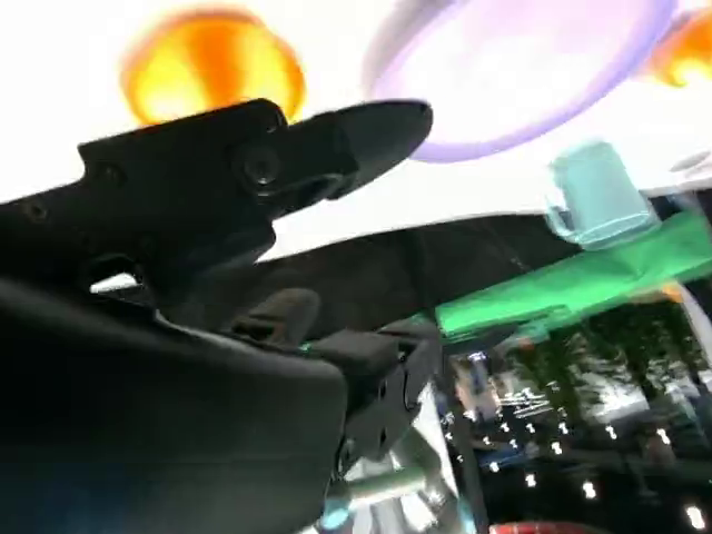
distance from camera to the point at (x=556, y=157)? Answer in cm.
Maybe 47.4 centimeters.
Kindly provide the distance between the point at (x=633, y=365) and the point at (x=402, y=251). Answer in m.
Somewhere around 3.866 meters.
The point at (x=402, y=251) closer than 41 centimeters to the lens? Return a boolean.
false
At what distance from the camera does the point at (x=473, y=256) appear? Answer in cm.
It's 87.0 centimeters away.
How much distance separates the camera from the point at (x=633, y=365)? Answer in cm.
The camera is 378.9 centimeters from the point at (x=633, y=365).
